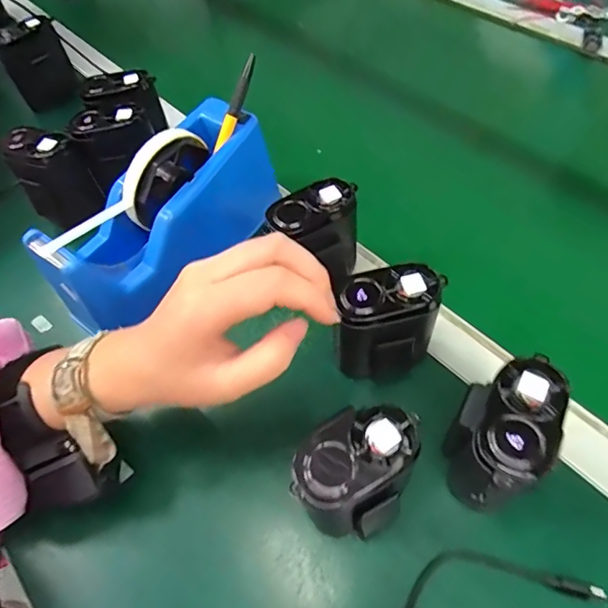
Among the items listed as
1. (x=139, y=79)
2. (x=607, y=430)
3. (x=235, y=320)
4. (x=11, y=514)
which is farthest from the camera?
(x=139, y=79)

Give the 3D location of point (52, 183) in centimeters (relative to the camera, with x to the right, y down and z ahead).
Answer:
(-21.8, -10.4, 41.0)

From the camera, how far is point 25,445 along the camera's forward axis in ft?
0.90

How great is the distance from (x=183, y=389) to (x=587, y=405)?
3.577 feet

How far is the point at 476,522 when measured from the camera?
0.976 feet

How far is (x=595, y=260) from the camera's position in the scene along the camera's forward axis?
105.8 cm

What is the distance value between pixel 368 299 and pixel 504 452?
0.362 ft

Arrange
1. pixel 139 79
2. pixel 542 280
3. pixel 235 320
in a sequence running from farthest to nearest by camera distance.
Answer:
pixel 542 280 → pixel 139 79 → pixel 235 320

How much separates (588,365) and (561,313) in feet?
0.42

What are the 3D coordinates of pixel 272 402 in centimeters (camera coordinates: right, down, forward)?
(-2.4, 7.5, 35.8)

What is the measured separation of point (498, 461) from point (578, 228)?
1039mm

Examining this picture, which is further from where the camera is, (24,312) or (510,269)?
(510,269)

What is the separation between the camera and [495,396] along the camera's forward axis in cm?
24.9

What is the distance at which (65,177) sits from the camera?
41.4 cm

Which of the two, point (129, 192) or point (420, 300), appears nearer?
point (420, 300)

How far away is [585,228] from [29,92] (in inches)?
43.38

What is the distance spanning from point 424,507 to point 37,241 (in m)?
0.32

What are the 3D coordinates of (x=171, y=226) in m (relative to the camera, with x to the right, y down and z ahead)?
(-0.100, -0.058, 0.357)

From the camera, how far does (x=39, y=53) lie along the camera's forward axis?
1.780ft

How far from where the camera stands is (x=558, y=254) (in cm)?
110.2

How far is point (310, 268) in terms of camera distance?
23.1cm

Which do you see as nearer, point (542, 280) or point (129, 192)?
point (129, 192)

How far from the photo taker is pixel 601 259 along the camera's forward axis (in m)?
1.05
